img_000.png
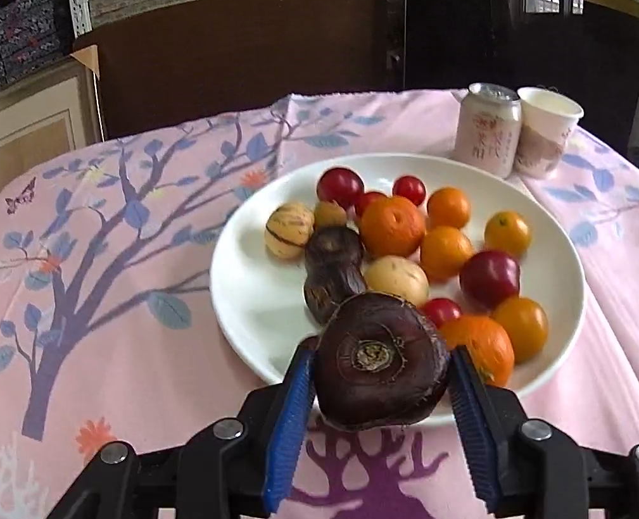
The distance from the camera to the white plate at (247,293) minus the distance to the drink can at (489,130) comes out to -2.8 inches.
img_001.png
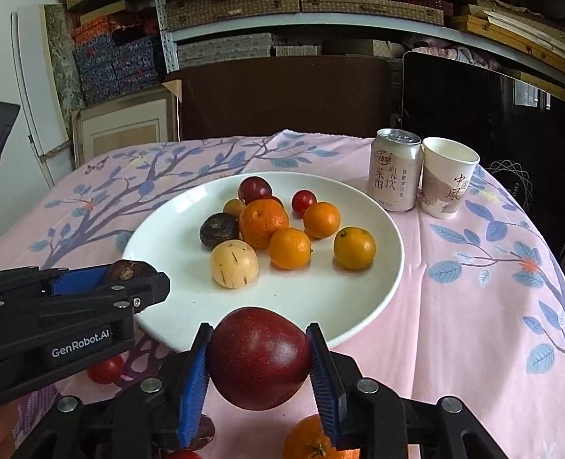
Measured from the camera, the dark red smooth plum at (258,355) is 3.6 inches away.
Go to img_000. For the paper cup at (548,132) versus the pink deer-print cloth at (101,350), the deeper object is the paper cup.
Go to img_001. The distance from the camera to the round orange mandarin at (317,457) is 4.3 inches.
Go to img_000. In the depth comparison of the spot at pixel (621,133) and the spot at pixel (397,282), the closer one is the spot at pixel (397,282).
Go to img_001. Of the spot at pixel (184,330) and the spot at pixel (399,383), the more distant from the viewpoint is the spot at pixel (184,330).
